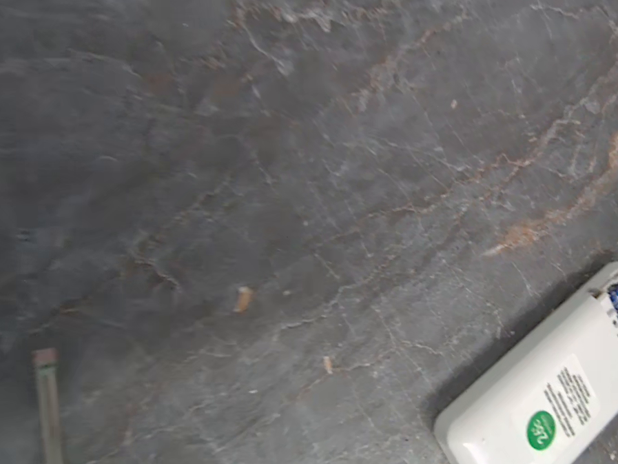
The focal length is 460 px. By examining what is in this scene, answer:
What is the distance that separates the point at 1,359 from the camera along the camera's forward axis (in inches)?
6.42

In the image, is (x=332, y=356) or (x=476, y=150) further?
(x=476, y=150)

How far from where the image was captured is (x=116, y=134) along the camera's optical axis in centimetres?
17.8

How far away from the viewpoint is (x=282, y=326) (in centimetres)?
18.0

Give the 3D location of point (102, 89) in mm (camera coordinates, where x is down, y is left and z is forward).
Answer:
(-43, 65, 179)

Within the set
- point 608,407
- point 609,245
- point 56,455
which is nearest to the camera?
point 56,455

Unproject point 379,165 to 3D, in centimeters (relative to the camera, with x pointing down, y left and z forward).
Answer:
(-2.6, -3.1, 19.6)

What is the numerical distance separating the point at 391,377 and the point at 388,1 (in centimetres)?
15.0

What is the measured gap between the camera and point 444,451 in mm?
185

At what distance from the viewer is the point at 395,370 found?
0.186 metres

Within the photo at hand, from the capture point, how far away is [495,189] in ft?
0.676

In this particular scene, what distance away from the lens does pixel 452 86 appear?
0.207 meters

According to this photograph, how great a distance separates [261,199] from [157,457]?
3.56 inches

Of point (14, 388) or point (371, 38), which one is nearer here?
point (14, 388)

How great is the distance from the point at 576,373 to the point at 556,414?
2.0 centimetres

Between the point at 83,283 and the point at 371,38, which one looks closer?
the point at 83,283

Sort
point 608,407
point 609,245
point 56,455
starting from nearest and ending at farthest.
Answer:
point 56,455 < point 608,407 < point 609,245

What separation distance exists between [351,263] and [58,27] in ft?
0.392

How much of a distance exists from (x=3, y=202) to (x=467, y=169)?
0.548 ft

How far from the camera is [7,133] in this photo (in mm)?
172

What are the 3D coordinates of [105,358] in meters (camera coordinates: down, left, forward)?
(0.039, 0.063, 0.168)

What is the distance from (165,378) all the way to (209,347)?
0.016 metres

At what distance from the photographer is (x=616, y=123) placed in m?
0.226
